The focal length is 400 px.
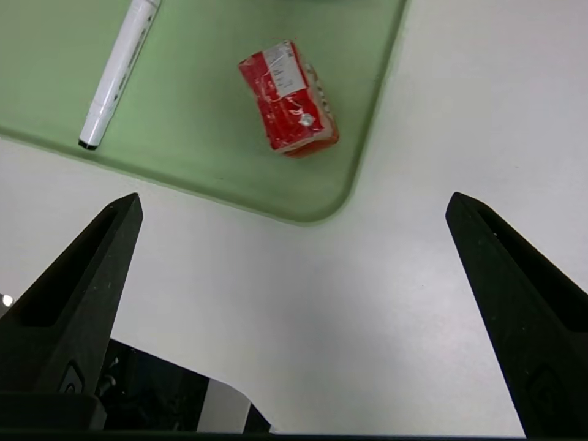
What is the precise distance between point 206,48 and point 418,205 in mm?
183

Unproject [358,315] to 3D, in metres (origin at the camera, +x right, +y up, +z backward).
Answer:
(0.044, -0.066, -0.281)

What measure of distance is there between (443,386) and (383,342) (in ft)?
0.16

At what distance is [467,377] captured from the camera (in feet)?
0.90

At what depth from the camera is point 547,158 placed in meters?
0.26

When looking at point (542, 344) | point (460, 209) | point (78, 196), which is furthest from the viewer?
point (78, 196)

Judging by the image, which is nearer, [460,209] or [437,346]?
[460,209]

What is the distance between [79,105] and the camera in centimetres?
29.8

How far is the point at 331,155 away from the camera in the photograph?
27.5cm

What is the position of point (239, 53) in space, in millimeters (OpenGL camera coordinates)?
(-39, 117, -278)

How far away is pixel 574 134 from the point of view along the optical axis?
0.26 m

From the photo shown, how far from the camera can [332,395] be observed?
0.29m

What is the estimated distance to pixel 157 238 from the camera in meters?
0.30

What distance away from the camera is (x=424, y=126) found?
266mm

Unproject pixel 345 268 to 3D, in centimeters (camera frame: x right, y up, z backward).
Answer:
(3.5, -3.3, -27.9)

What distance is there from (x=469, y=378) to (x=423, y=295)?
0.206ft

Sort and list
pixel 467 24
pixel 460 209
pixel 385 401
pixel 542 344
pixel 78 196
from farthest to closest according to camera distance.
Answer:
pixel 78 196 > pixel 385 401 > pixel 467 24 > pixel 460 209 > pixel 542 344

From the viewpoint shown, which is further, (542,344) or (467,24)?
(467,24)

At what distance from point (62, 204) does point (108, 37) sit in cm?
13.6

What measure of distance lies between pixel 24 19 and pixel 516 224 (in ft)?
1.28

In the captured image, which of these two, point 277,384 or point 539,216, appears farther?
point 277,384

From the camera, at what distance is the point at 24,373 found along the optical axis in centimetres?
6.3

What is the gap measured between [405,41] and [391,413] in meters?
0.25
